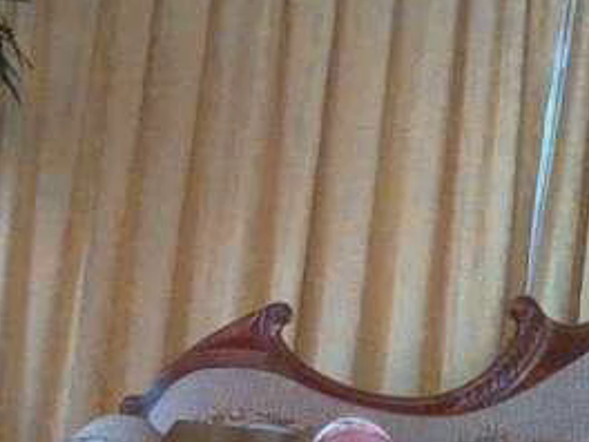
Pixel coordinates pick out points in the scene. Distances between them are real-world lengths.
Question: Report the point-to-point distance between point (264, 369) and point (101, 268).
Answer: Estimated: 0.8 m.

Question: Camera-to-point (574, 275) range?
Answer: 2.6 m or so.

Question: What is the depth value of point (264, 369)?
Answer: Looks like 2.0 m.

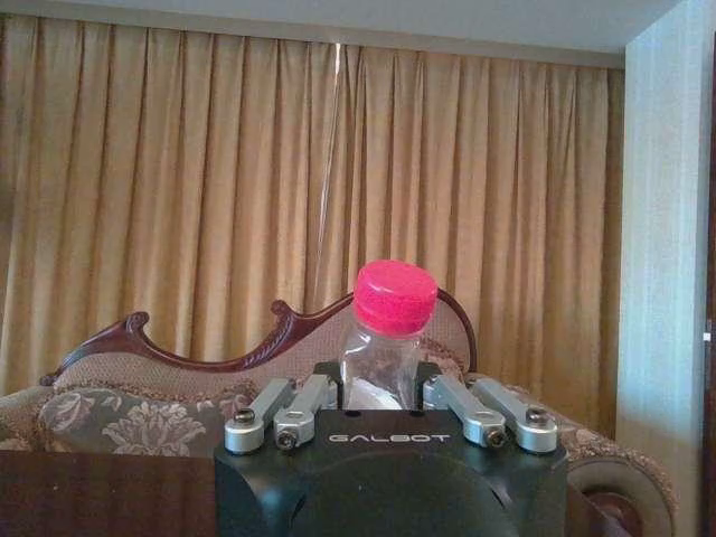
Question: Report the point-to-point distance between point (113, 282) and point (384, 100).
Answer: Estimated: 1.7 m.

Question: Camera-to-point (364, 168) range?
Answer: 2.4 m or so.

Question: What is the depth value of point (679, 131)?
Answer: Looks like 1.7 m.

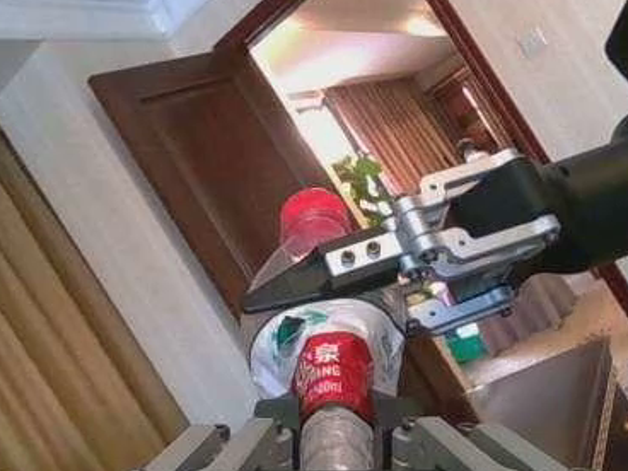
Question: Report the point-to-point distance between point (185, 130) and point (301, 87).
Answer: Estimated: 0.8 m.

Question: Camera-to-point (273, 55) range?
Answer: 3.0 m or so.

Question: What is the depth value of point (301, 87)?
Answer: Looks like 3.1 m.

